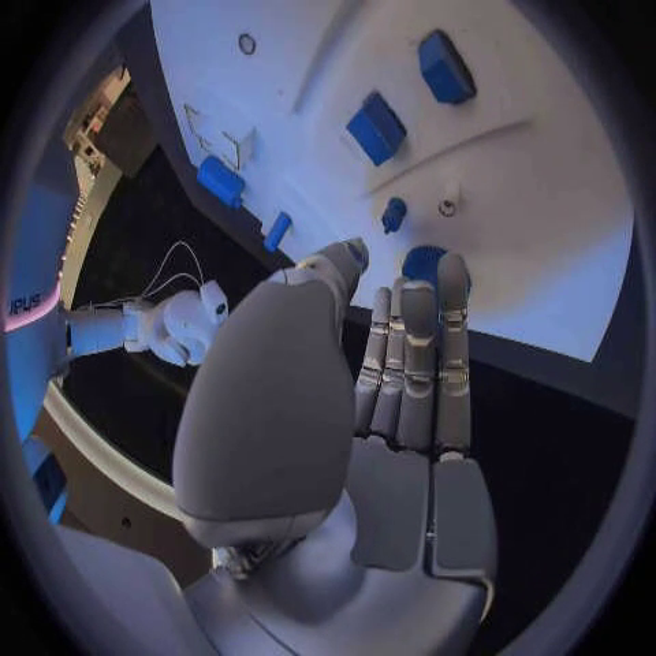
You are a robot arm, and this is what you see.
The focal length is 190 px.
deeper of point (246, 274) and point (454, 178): point (246, 274)
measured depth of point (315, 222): 19.0 cm
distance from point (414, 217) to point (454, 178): 4.1 cm
